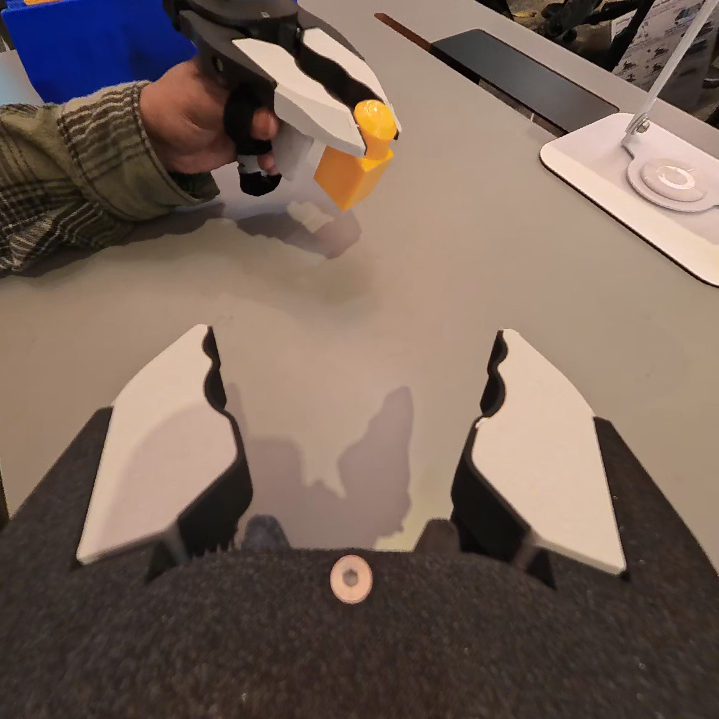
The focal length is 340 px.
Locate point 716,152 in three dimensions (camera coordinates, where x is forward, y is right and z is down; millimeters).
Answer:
(376, 401, -235)

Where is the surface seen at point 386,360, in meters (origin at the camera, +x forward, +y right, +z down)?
(0.255, 0.020, -0.001)

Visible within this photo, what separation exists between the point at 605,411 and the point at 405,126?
1.168ft

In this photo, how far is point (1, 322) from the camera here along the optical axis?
25.6 centimetres

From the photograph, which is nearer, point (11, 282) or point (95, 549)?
point (95, 549)

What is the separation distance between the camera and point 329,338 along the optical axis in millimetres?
261

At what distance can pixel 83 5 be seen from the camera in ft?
0.92

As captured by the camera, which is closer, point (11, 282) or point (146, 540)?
point (146, 540)

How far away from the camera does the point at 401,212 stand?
321mm

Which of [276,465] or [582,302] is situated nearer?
[276,465]

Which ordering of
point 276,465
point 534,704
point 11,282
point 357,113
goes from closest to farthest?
1. point 534,704
2. point 357,113
3. point 276,465
4. point 11,282

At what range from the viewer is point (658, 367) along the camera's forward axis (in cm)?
26.0

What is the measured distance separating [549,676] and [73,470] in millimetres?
86

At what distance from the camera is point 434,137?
1.224ft

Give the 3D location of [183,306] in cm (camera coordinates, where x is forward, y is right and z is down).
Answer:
(26.8, -14.2, -4.4)

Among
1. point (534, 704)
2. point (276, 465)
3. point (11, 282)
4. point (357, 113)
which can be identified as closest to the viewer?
point (534, 704)

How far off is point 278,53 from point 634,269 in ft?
1.07

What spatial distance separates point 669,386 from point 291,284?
298 millimetres

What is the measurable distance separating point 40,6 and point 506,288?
1.519 feet

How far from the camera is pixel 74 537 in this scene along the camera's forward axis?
58 mm

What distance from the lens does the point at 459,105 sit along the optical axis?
40.1 cm

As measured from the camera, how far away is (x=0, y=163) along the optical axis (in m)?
0.23

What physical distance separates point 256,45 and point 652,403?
347 millimetres
